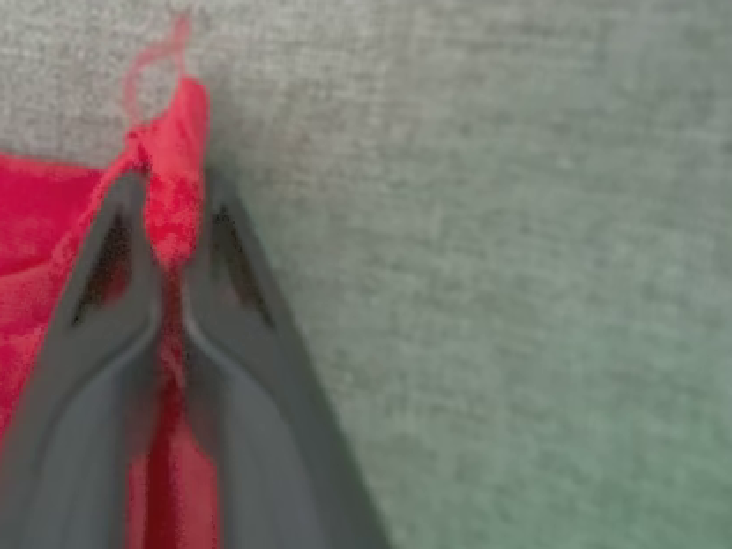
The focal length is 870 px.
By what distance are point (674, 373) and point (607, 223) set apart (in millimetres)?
15

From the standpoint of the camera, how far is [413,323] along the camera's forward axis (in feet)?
0.299

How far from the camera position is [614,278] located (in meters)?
0.090

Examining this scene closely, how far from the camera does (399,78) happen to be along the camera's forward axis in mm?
87

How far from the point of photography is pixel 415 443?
0.306 feet

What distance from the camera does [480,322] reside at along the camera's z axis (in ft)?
0.298

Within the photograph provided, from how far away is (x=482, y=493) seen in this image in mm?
94

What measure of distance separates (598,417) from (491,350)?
0.038ft

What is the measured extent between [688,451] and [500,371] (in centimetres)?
1.8

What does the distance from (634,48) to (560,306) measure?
25mm

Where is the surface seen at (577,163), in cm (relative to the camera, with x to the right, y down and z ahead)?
(2.0, -1.1, 8.8)

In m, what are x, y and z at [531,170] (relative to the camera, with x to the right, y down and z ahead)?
(0.016, -0.010, 0.088)

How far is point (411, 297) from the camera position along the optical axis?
0.091m

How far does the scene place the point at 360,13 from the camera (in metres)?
0.086

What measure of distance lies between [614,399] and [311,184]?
3.5 cm

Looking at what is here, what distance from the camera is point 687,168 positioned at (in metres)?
0.088

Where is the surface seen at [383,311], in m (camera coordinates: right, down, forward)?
(0.001, 0.003, 0.091)
